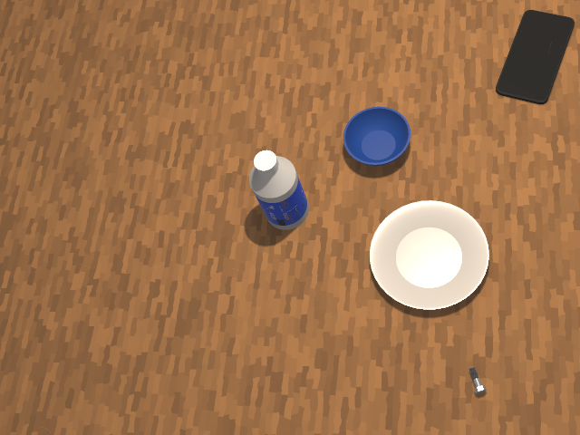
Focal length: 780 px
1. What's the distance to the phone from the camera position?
115.2 cm.
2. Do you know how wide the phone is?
7.5 cm.
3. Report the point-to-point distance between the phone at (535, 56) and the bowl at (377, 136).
26.0 cm.
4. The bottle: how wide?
6.2 cm.
